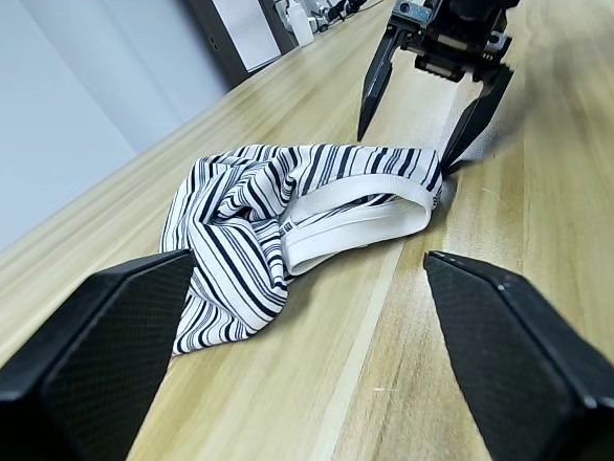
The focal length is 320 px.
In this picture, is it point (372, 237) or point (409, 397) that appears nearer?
point (409, 397)

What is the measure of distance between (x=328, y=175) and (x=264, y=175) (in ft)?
0.14

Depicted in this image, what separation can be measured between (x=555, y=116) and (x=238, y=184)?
228 mm

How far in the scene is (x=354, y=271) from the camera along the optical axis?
18.2 centimetres

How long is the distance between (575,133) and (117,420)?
0.27 m

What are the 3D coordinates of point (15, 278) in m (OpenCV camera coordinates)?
(-0.423, 0.070, 0.470)

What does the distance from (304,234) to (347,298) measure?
4.9cm

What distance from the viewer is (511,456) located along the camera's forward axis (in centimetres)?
5.5

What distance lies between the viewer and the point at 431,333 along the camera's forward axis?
0.13 m

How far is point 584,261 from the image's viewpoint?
0.13 m

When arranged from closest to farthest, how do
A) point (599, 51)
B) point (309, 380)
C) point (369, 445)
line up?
point (369, 445) < point (309, 380) < point (599, 51)

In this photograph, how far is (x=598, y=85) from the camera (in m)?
0.23

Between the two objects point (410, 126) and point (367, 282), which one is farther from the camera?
point (410, 126)

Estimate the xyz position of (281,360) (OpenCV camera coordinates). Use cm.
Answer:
(-1.3, 6.4, 15.4)

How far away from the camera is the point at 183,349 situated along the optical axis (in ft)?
0.61

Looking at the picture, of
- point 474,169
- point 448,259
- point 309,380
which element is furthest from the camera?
point 474,169

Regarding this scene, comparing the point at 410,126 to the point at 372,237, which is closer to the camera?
the point at 372,237

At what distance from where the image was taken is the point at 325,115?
461mm

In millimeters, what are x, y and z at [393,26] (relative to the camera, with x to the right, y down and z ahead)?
(61, -144, 228)

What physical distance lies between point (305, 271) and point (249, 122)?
52.9 centimetres

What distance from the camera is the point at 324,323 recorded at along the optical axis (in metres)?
0.16

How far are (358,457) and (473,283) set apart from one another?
0.08m

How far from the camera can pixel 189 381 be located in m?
0.17
